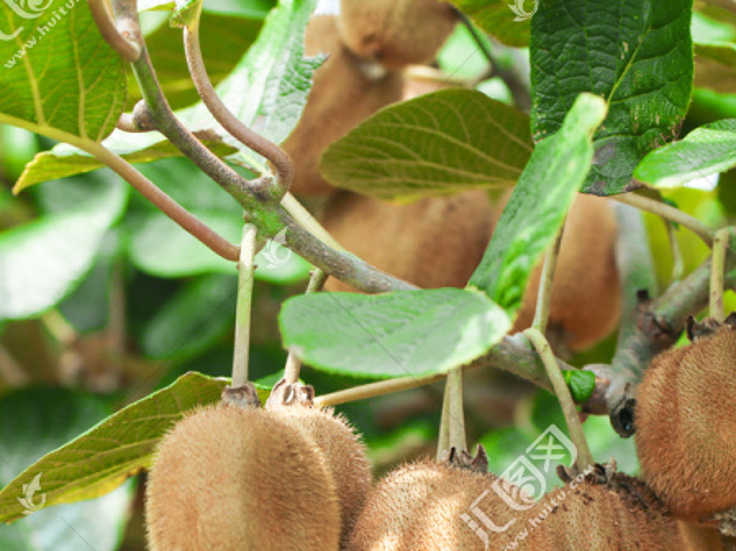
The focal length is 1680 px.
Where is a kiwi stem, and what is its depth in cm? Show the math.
Position in the image: (245, 305)
Edges: (238, 384), (249, 222)
Size in the image = √((249 − 238)² + (384 − 222)²) = 162 px
True size ≈ 3.8 cm
Distance = focal length × true size ÷ size in the image = 1680 × 3.8 ÷ 162 = 39.4 cm
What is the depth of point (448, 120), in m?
0.449
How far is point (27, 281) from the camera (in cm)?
54.6
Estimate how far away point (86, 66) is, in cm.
38.6
